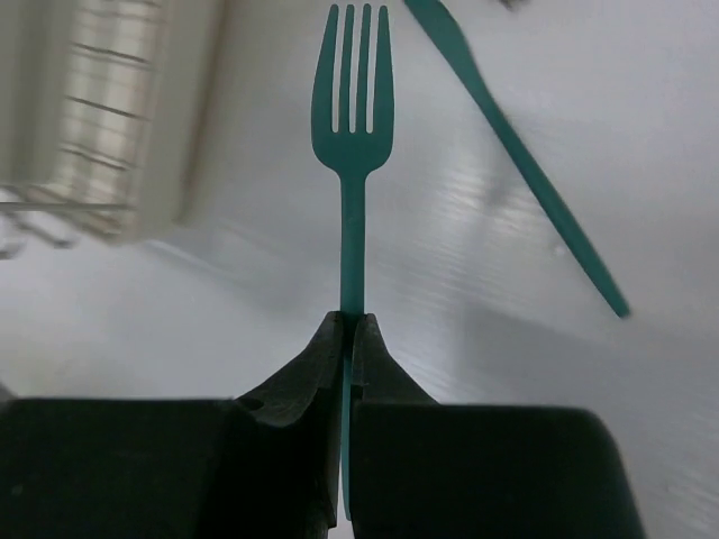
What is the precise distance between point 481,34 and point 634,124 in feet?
0.260

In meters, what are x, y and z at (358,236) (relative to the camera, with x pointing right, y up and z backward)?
(-0.003, 0.009, -0.138)

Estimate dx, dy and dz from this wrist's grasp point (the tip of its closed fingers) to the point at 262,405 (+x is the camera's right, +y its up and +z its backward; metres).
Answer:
(-0.012, -0.004, 0.077)

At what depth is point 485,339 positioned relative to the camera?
0.696 feet

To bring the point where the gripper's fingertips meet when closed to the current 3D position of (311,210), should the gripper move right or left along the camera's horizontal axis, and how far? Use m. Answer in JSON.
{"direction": "left", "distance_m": 0.027}

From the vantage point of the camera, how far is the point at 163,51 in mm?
235

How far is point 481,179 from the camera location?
208 mm

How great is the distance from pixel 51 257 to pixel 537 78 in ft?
1.321

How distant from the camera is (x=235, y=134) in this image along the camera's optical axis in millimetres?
274

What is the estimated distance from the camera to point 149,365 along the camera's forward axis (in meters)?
0.326

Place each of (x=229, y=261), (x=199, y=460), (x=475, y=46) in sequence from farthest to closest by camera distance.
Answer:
(x=229, y=261)
(x=475, y=46)
(x=199, y=460)

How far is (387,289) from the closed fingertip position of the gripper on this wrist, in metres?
0.086

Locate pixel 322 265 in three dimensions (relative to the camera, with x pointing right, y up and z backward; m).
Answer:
(-0.026, 0.000, -0.251)

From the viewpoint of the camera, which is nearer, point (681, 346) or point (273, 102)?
point (681, 346)

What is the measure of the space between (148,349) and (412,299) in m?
0.215

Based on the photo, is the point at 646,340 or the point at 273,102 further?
the point at 273,102

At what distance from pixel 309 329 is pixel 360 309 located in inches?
4.81

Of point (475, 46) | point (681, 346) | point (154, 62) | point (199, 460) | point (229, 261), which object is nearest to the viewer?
point (199, 460)

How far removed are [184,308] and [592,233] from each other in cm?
25.6

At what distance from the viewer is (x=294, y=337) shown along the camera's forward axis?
0.864ft

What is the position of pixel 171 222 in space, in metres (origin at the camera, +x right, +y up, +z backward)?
(-0.127, 0.028, -0.281)

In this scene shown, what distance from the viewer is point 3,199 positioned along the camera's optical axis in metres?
0.192

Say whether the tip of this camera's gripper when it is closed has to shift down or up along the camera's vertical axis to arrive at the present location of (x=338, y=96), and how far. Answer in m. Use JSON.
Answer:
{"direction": "up", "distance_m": 0.070}

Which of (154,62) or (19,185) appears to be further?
(154,62)

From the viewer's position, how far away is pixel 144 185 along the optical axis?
0.253m

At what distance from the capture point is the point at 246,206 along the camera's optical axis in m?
0.274

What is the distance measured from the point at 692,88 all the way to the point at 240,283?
0.814ft
